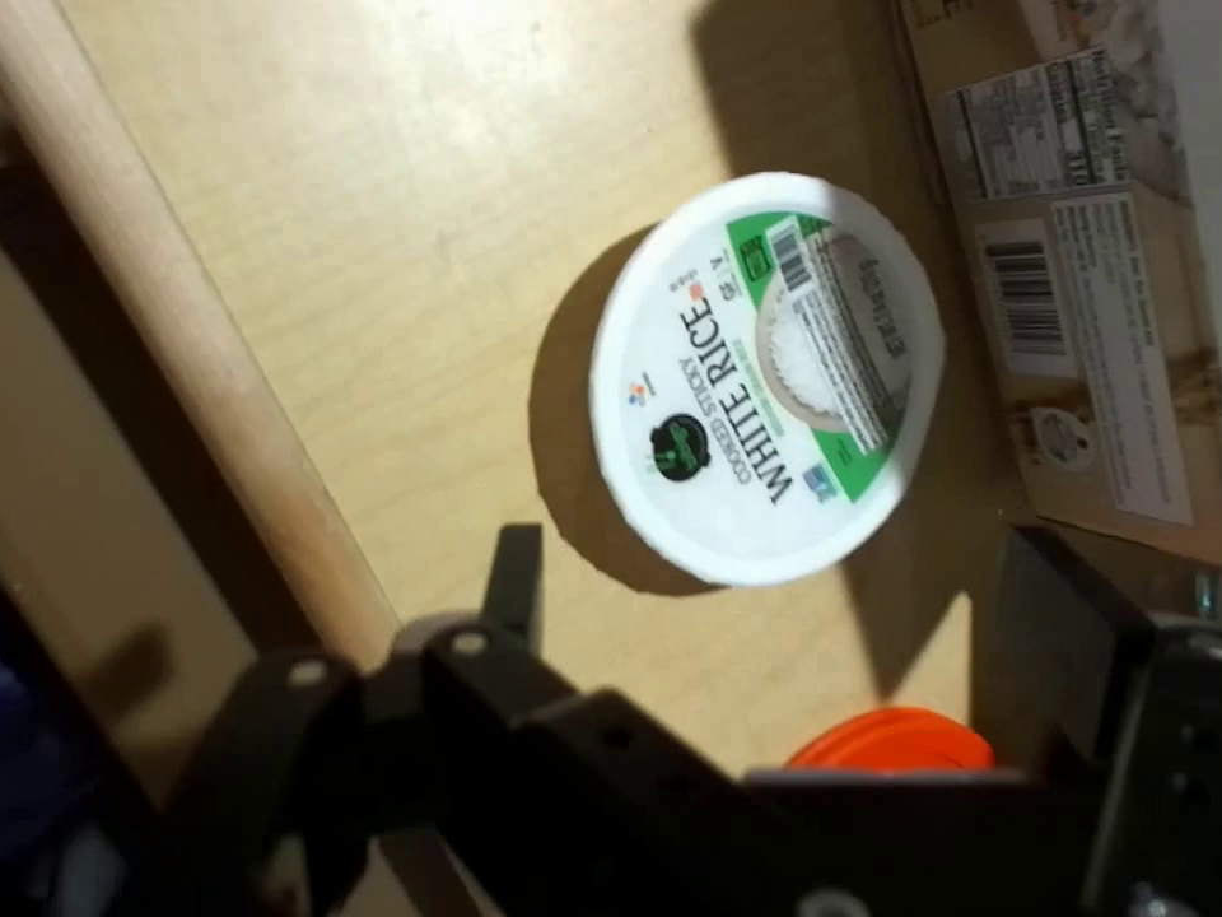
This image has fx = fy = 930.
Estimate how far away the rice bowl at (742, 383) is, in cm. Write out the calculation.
Actual size ~ 13.9 cm
Edges: (712, 582), (813, 177)
Apparent size = sqrt((813 - 712)**2 + (582 - 177)**2) = 417 px
Depth = focal length * actual size / apparent size = 930 * 13.9 / 417 = 31.0 cm
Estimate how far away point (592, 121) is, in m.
0.304
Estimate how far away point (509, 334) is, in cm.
30.8
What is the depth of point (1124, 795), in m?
0.084
